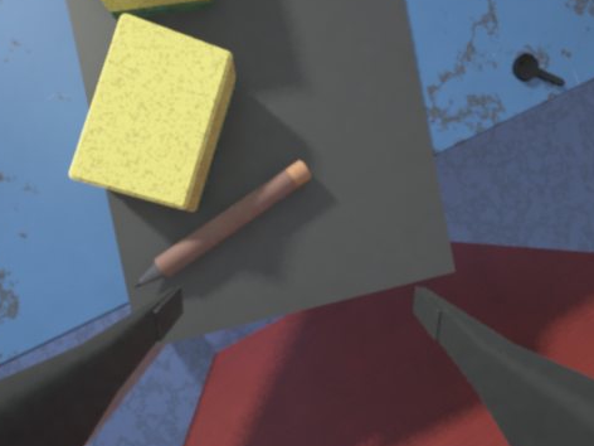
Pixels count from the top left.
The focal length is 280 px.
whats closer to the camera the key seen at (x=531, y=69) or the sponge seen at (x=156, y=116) The sponge, by the look of it.
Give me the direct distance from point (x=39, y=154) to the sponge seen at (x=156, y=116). roughly 8.6 centimeters
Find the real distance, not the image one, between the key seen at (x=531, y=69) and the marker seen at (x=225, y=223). Straight line: 26.2 centimeters.
